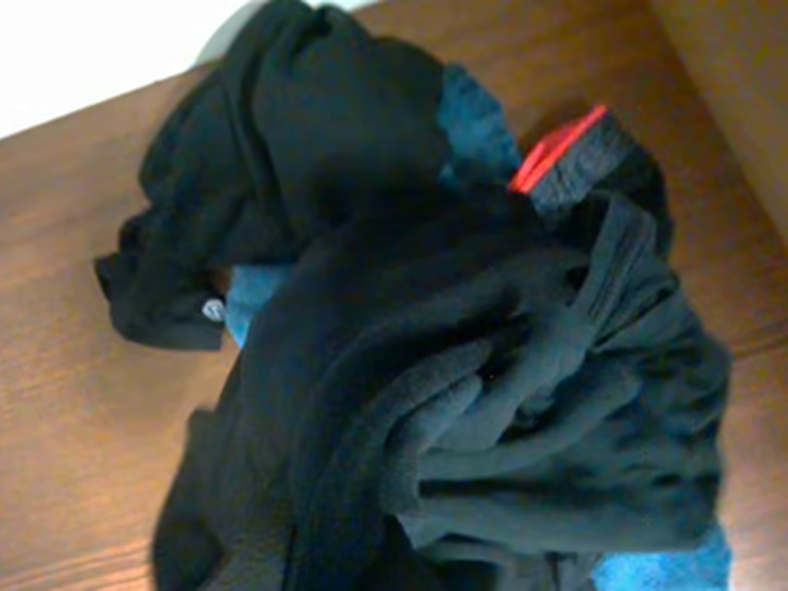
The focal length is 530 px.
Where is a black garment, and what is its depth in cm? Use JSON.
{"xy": [301, 138], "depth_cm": 35.8}
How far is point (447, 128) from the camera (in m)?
0.41
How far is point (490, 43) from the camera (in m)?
0.48
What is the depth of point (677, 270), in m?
0.43
